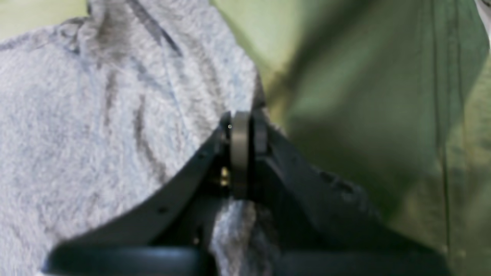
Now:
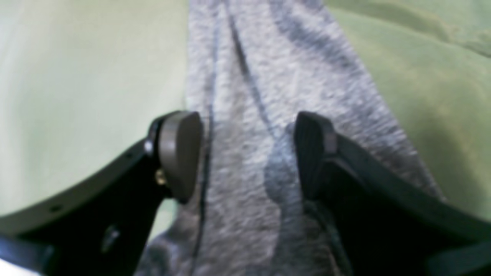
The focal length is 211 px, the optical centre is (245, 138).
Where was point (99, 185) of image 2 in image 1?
on the gripper
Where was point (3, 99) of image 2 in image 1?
out of view
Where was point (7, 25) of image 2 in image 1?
out of view
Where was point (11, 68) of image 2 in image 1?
out of view
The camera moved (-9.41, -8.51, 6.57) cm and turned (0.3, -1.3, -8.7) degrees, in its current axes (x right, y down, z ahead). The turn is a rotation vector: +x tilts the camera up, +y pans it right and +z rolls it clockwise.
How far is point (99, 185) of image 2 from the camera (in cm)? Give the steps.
Match in image 1: it moves with the camera, so can't triangulate
Depth by eye ~ 6.2 cm
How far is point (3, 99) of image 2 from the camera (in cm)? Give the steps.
Match in image 1: out of view, so can't triangulate
Depth by eye ~ 13.7 cm
